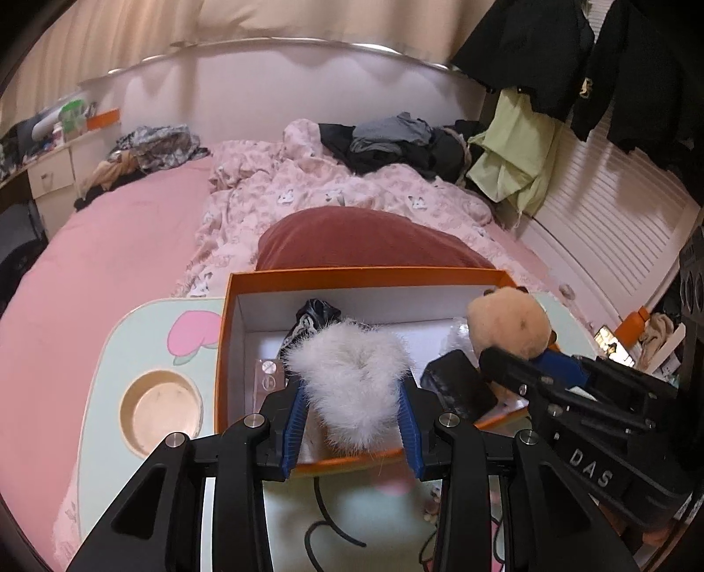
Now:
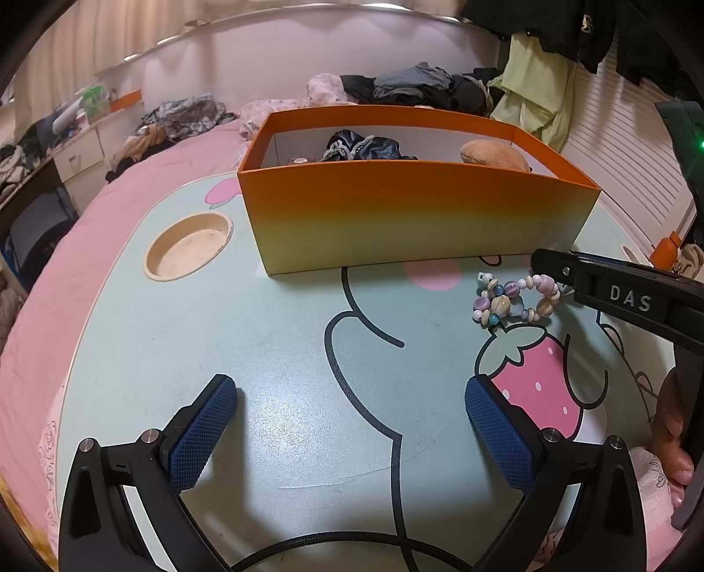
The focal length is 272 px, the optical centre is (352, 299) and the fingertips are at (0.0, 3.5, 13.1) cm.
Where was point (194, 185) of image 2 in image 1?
[157, 306]
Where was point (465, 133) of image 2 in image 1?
[447, 286]
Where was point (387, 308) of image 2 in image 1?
[354, 516]
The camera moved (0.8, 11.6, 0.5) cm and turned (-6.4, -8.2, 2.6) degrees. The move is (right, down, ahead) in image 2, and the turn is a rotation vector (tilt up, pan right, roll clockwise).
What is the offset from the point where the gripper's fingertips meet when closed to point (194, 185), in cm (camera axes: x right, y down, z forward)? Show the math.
Same point in image 1: (157, 306)
Lens distortion: too large to triangulate
Depth by eye ~ 24.1 cm
Right of the camera ~ -17.3 cm
Down from the camera ~ -12.5 cm
Offset = (right, down, depth) - fingertips = (-17.3, -12.5, 24.1) - (0.0, 3.5, 13.1) = (-17.3, -16.0, 11.0) cm
Between the fingers? no
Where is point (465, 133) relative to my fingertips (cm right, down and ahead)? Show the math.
Same point in image 1: (447, 286)
Lens distortion: too large to triangulate
Depth by eye ~ 20.4 cm
Right of the camera ~ 10.6 cm
Down from the camera ~ -15.6 cm
Offset = (right, down, depth) - fingertips = (10.6, -15.6, 20.4) - (0.0, 3.5, 13.1) = (10.6, -19.1, 7.3) cm
Between the fingers? no
